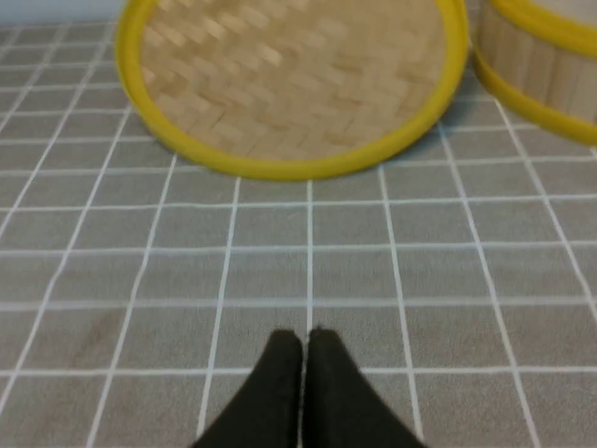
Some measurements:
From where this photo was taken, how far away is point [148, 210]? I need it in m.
0.349 m
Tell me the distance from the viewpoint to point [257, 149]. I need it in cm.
37.0 cm
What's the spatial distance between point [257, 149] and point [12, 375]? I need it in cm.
19.3 cm
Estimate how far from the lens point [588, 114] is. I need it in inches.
14.6 in
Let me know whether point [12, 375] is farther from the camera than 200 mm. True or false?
true
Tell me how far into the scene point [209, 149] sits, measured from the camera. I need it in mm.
369 mm
